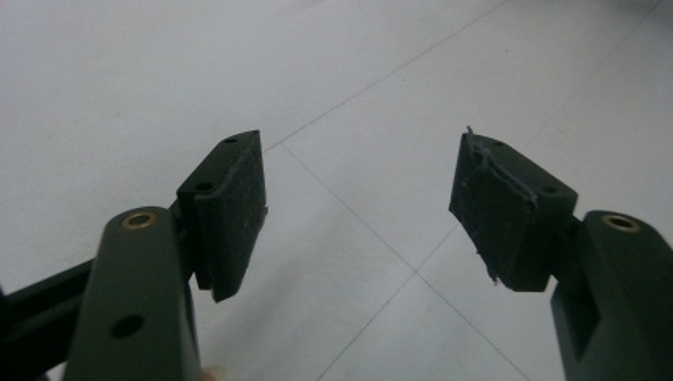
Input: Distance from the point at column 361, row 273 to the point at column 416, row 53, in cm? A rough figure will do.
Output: About 16 cm.
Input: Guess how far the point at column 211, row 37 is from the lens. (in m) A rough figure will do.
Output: That's 0.22 m.
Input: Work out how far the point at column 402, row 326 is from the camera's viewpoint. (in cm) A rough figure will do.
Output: It's roughly 14 cm from the lens.
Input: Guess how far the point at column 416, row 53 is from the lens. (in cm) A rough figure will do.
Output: It's roughly 24 cm from the lens.
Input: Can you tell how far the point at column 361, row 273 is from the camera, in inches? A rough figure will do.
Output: Around 6 in.
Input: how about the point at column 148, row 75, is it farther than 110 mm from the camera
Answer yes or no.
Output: yes
